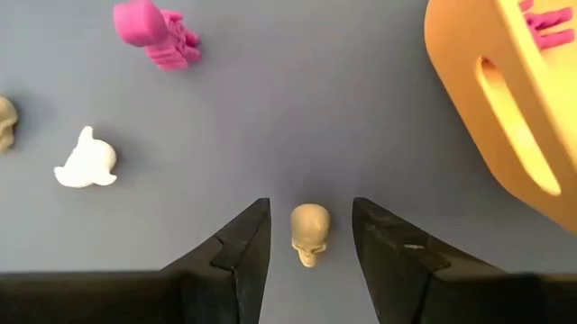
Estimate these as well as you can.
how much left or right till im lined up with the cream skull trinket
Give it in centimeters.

left 0.2

